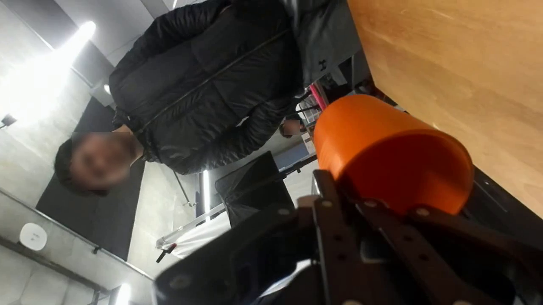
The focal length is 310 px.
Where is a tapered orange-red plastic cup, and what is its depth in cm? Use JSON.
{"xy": [398, 163], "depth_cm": 20.1}
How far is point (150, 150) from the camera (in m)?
1.125
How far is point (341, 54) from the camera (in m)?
1.090
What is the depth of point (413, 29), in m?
0.414
